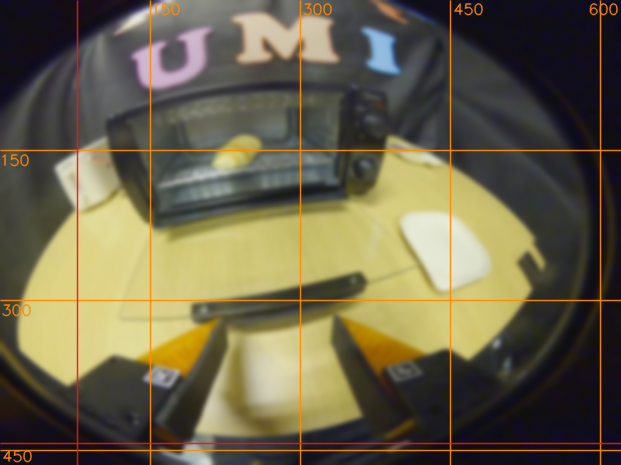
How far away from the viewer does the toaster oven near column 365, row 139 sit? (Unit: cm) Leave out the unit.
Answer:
25.7
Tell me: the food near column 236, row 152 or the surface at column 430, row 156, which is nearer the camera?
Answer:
food near column 236, row 152
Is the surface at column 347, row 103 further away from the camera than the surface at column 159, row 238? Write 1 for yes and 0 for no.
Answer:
0
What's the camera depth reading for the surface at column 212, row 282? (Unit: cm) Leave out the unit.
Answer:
20.9
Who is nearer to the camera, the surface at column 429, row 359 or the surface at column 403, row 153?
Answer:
surface at column 429, row 359
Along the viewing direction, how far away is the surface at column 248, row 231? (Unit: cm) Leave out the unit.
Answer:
27.3
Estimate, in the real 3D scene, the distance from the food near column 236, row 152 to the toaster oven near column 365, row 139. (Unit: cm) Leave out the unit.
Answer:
17.1
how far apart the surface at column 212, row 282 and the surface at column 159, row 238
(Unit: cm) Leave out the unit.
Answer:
13.7
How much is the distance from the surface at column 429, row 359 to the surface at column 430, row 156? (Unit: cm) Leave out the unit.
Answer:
70.4
